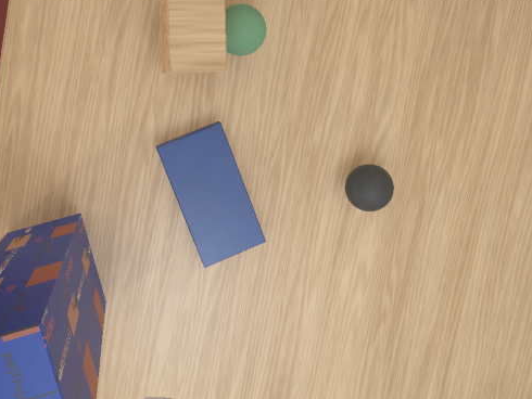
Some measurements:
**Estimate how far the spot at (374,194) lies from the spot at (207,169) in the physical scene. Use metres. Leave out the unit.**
0.135

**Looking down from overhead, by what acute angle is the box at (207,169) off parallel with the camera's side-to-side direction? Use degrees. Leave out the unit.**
70

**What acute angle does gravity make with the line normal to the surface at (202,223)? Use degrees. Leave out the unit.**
0

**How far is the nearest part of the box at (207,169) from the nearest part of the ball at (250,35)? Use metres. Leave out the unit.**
0.054

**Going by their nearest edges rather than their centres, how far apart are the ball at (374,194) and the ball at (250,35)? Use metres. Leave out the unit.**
0.129

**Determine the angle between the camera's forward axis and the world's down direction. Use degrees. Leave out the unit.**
18

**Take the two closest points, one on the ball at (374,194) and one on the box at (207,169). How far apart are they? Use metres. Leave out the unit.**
0.077

